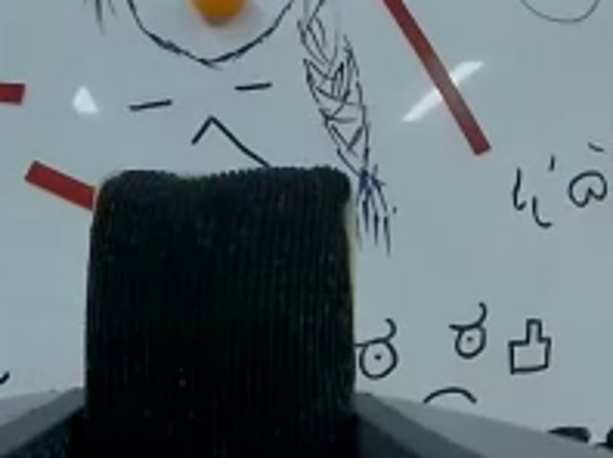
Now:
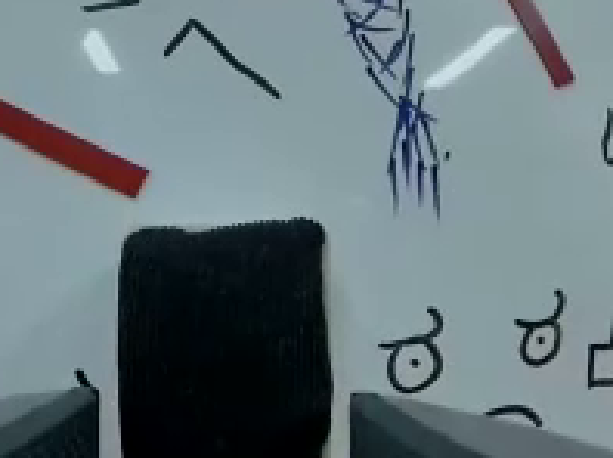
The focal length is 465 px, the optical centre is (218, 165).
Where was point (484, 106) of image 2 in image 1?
[421, 169]
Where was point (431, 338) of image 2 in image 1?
[389, 339]
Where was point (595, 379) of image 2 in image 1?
[516, 367]
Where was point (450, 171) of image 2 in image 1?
[397, 221]
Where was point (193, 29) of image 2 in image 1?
[212, 124]
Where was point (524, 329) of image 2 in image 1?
[457, 331]
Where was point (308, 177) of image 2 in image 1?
hidden
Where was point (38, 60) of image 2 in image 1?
[95, 145]
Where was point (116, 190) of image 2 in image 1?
hidden
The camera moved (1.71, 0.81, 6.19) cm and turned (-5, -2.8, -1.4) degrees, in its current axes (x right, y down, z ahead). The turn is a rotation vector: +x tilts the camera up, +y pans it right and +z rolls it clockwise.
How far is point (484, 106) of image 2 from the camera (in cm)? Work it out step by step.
Same point in image 1: (421, 169)
Lens distortion: too large to triangulate
Depth by eye ≈ 14.9 cm
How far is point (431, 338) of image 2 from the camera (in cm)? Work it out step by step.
Same point in image 1: (389, 339)
Lens distortion: too large to triangulate
Depth by eye ≈ 13.5 cm
